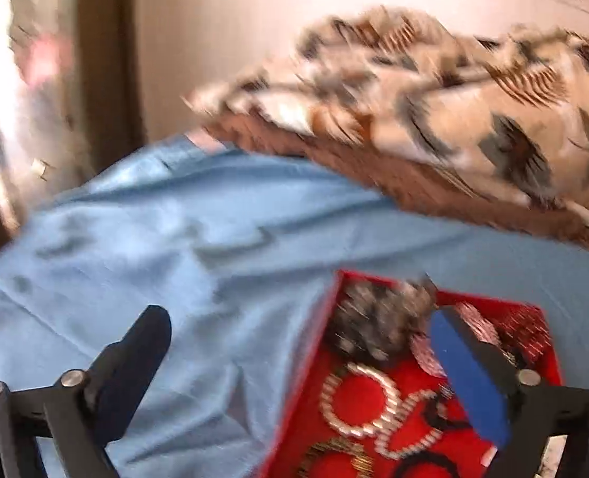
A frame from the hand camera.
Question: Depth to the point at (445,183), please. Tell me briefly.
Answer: Estimated at 48.4 cm.

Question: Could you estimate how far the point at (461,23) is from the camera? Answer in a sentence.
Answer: Its depth is about 58.2 cm.

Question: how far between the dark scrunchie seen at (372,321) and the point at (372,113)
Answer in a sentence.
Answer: That's roughly 35.8 cm.

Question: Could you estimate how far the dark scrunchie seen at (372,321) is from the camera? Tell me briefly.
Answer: Looks like 24.8 cm.

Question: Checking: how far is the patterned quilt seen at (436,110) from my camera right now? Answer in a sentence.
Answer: The depth is 45.3 cm.

